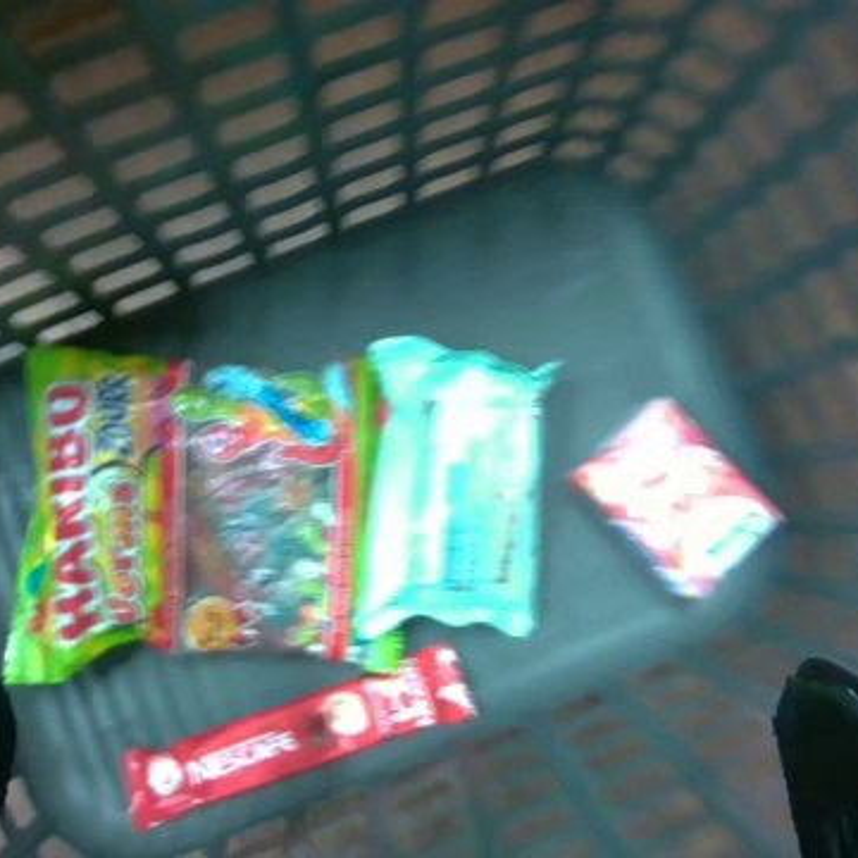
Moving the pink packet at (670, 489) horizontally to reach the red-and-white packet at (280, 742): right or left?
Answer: left
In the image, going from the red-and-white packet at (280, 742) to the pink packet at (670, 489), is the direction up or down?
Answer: up
